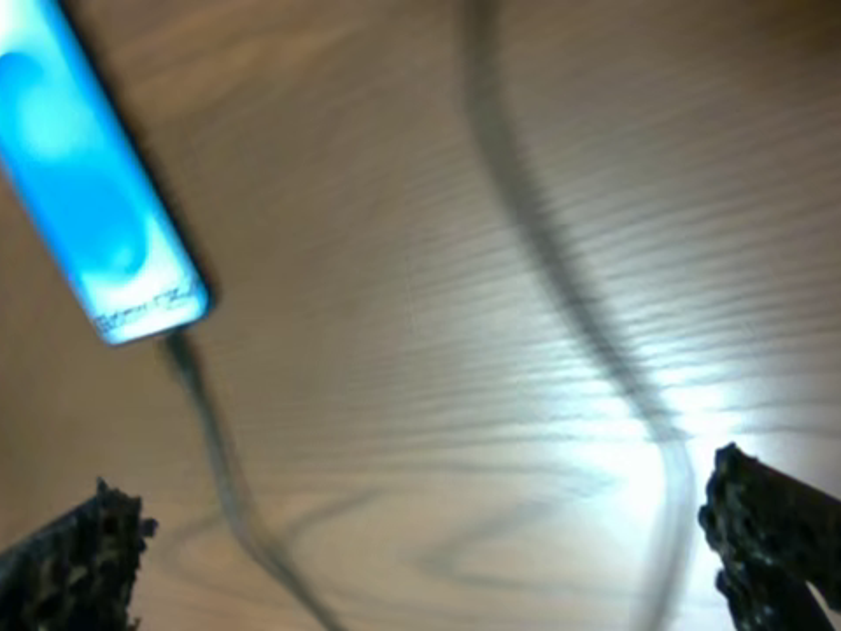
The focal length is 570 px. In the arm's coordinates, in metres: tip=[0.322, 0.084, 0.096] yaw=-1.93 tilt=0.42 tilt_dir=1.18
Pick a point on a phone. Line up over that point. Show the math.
Phone: at (6, 46)
Where the gripper would land: (539, 297)
Error right in the picture: about -0.211 m
Error up in the picture: about 0.077 m
Picture right, in the arm's axes = (cos(yaw), sin(yaw)) = (cos(-1.93), sin(-1.93)) = (-0.352, -0.936)
Picture up, in the arm's axes = (-sin(yaw), cos(yaw)) = (0.936, -0.352)
Move = error right * picture right + error up * picture up = -0.211 * (-0.352, -0.936) + 0.077 * (0.936, -0.352) = (0.146, 0.170) m
New position = tip + move = (0.322, 0.084) + (0.146, 0.170) = (0.468, 0.254) m
Length of the move = sqrt(0.146^2 + 0.170^2) = 0.224 m
Lined up before moving (within 0.02 m)? 0.224 >= 0.02, so no
